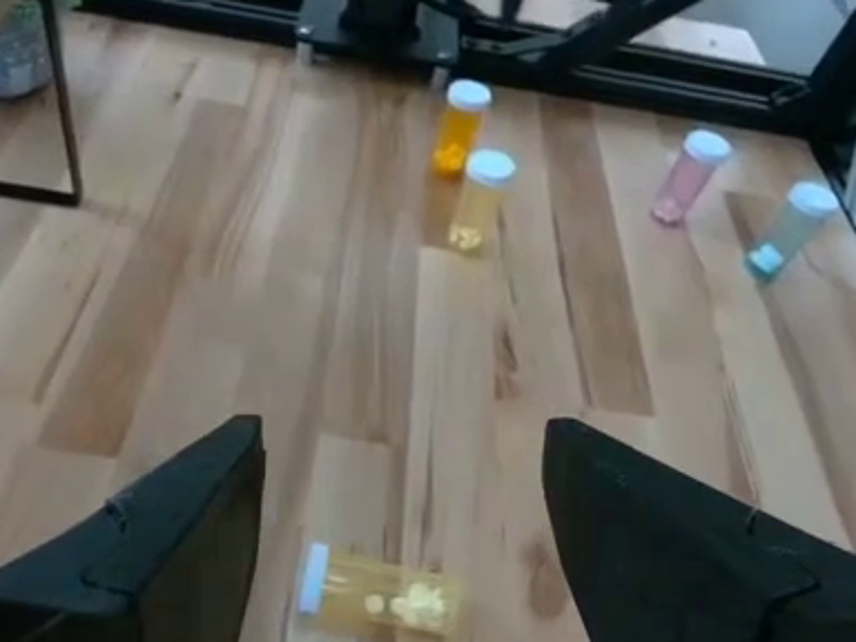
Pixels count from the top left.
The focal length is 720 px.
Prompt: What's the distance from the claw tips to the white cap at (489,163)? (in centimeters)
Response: Roughly 32.5 cm.

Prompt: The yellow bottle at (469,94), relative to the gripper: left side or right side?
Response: It's right for the yellow bottle at (469,94).

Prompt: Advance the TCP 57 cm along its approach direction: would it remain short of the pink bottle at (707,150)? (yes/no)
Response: No

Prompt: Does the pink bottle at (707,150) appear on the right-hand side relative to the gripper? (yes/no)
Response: Yes

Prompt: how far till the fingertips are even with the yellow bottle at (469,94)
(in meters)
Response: 0.377 m more.

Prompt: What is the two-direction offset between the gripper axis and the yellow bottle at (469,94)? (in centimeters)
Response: It's 6.1 cm to the right and 3.8 cm up in the gripper's frame.

